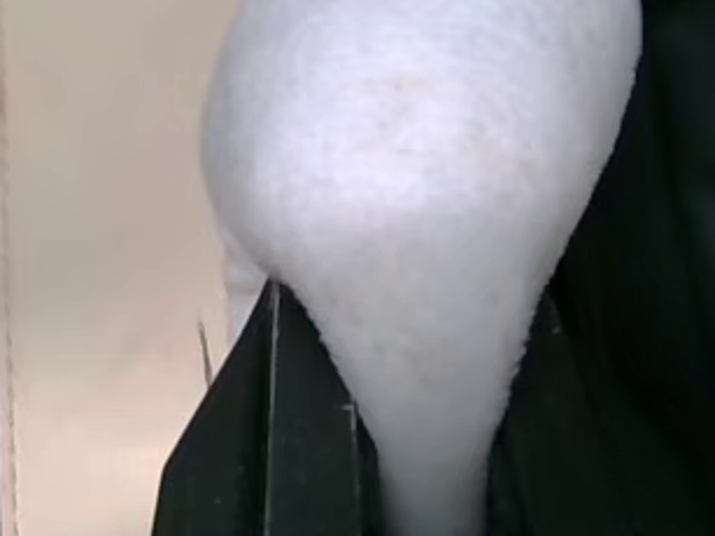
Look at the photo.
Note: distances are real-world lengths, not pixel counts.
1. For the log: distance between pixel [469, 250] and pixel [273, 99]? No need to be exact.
Approximately 2 centimetres.
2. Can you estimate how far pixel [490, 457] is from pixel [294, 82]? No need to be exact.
roughly 3 centimetres
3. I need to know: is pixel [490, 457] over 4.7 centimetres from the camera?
Yes
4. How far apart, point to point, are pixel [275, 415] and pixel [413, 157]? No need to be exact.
2 centimetres
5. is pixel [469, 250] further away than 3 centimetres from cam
Yes
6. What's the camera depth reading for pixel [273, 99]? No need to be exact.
Roughly 7 centimetres.
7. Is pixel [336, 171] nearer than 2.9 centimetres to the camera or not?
No
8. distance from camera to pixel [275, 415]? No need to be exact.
6 centimetres or so.
